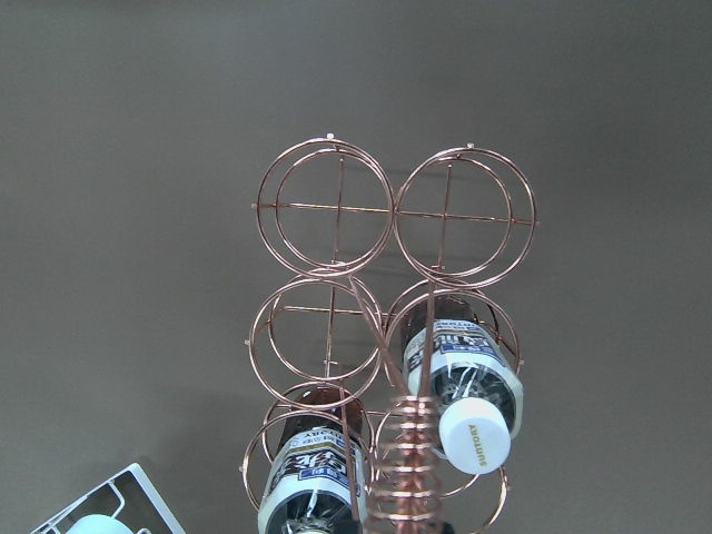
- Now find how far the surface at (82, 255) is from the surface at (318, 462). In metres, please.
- 0.337 m.
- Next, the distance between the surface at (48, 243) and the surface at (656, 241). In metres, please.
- 0.590 m.
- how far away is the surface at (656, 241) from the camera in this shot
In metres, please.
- 0.484 m.
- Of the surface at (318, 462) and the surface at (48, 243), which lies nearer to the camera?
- The surface at (318, 462).
